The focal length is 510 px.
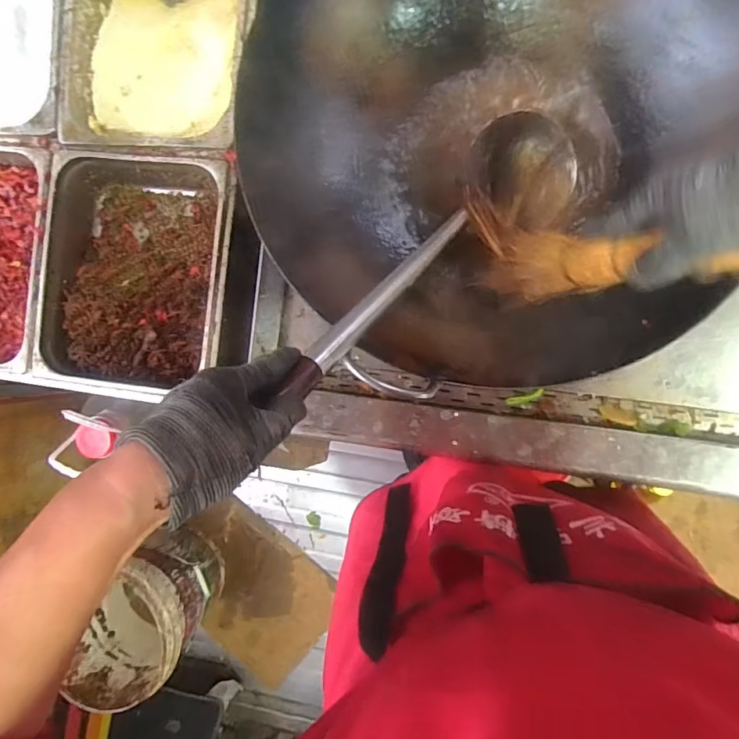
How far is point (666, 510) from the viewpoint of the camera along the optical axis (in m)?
1.286

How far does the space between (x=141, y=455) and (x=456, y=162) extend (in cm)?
46.3

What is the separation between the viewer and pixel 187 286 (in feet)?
2.364

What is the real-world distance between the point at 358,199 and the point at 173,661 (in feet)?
3.377

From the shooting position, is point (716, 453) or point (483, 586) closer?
point (483, 586)

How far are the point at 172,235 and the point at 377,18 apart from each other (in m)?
0.409

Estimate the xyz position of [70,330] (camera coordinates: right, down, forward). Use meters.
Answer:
(-0.434, -0.056, 0.706)

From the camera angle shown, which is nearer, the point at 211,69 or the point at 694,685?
the point at 694,685

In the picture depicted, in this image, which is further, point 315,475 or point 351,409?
point 315,475

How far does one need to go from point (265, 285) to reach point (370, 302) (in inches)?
10.24

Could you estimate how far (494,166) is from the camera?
56.6cm

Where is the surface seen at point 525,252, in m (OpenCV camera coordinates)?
(0.139, -0.106, 0.479)

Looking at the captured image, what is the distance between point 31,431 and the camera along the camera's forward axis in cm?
116.6

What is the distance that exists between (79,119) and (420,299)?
0.549 meters

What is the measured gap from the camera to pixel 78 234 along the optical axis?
726 mm

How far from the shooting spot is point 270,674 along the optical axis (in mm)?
1509

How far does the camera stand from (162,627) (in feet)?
3.357

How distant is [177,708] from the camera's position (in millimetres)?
1238

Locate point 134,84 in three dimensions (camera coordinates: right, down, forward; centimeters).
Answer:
(-34.7, -41.7, 72.3)

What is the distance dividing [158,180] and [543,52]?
1.697 feet

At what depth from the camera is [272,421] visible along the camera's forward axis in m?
0.304

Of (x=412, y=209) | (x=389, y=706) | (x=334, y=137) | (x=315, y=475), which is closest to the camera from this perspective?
(x=389, y=706)

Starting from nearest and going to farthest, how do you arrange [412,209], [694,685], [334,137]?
[694,685]
[334,137]
[412,209]
